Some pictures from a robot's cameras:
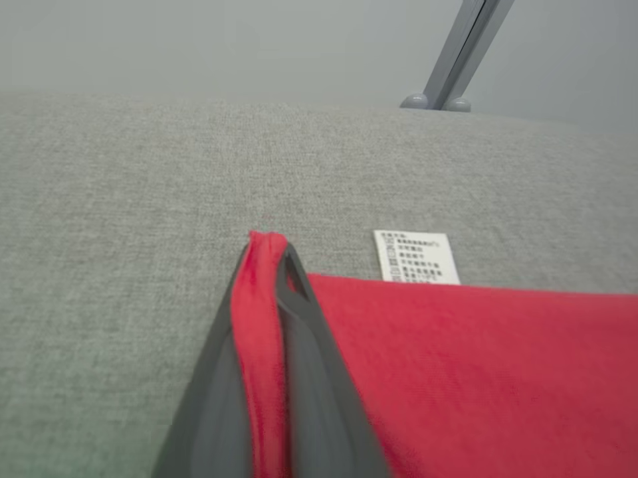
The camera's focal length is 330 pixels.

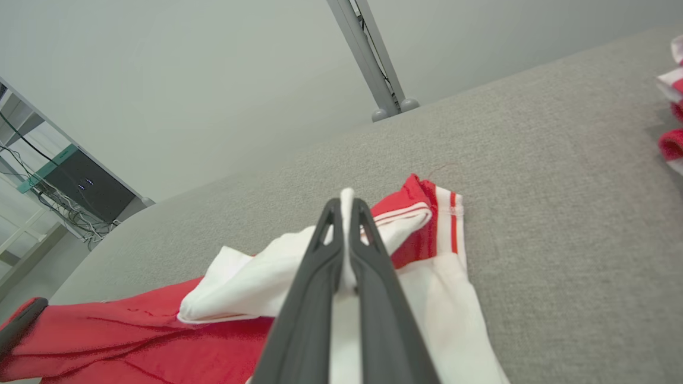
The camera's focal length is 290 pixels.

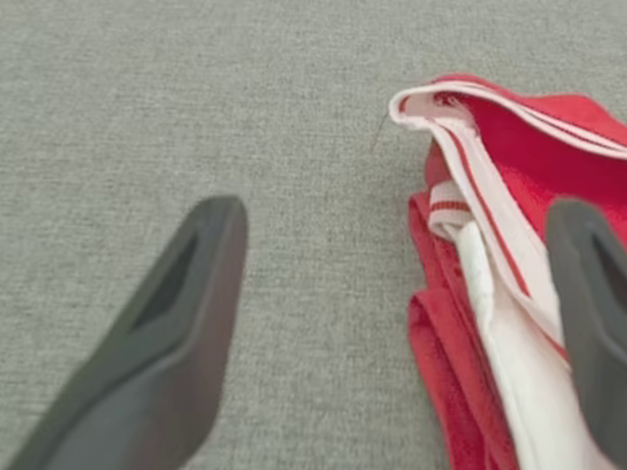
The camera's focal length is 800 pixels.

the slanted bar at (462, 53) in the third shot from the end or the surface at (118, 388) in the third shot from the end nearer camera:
The surface at (118, 388) in the third shot from the end
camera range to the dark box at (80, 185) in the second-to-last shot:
1.672 m
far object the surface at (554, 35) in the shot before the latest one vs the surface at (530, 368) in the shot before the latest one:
The surface at (554, 35) in the shot before the latest one
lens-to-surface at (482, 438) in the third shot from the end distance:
0.082 m
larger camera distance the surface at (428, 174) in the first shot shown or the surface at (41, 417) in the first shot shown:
The surface at (428, 174) in the first shot shown
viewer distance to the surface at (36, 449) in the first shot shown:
0.064 m
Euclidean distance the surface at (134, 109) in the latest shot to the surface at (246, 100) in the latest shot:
0.036 m
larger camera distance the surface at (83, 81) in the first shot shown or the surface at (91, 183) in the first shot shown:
The surface at (83, 81) in the first shot shown
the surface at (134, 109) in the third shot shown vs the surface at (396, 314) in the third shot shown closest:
The surface at (396, 314) in the third shot shown
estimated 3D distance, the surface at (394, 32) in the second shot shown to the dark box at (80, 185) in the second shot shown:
1.973 m
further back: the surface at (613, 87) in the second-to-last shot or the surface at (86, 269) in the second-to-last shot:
The surface at (86, 269) in the second-to-last shot
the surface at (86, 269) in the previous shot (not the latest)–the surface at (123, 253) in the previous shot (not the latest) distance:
0.121 m
